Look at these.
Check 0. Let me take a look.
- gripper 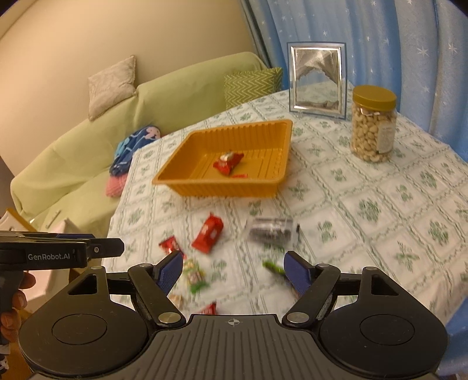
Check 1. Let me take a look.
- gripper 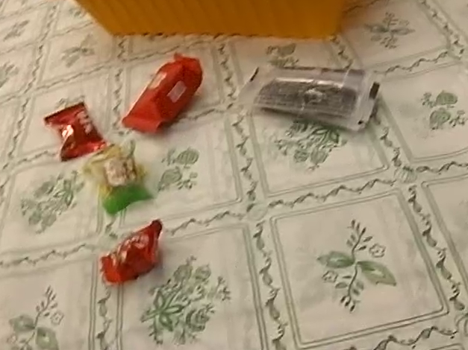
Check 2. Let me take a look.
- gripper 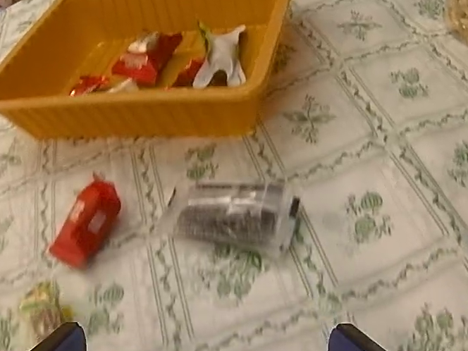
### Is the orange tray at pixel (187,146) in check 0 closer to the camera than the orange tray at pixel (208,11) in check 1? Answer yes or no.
no

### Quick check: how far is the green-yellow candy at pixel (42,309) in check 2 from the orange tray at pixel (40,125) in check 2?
about 19.4cm

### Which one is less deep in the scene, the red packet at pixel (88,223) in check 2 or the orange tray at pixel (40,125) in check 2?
the red packet

